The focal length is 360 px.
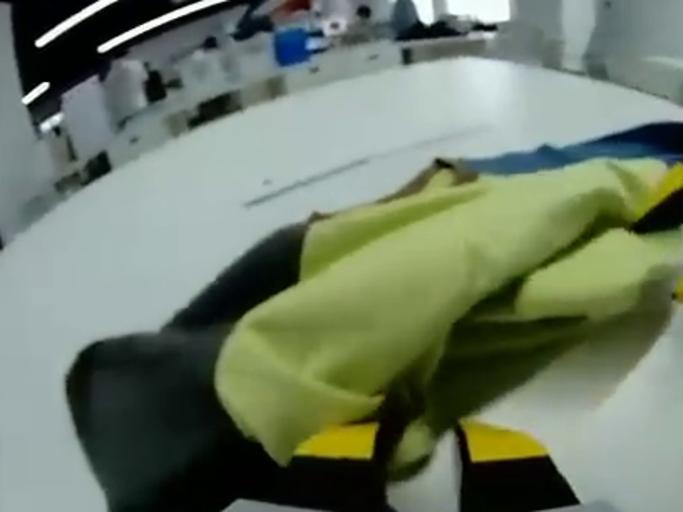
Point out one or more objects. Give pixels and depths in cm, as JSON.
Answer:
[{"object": "blue panel", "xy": [588, 148], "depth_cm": 26.9}, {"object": "bunched garment", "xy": [437, 298], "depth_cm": 10.5}]

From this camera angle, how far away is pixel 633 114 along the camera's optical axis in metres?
0.35

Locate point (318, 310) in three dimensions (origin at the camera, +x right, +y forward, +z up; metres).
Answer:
(-0.007, 0.106, -0.016)

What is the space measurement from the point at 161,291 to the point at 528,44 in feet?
8.65

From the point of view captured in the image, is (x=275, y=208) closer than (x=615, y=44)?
Yes

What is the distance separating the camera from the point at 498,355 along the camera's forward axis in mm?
131

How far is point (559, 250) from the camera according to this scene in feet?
0.42

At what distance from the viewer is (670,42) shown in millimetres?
2134

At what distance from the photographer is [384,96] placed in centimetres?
58.1

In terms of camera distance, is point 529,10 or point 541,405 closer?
point 541,405

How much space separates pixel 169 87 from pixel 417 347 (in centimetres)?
546.5

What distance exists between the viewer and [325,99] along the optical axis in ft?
2.17

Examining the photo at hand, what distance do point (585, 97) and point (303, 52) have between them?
201.9cm

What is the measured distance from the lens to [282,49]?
198.6cm

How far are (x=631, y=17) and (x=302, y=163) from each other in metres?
4.82

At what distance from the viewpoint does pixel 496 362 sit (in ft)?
0.42

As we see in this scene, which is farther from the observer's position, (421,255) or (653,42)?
(653,42)

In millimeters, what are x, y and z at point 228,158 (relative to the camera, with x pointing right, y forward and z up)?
(-163, 472, 136)
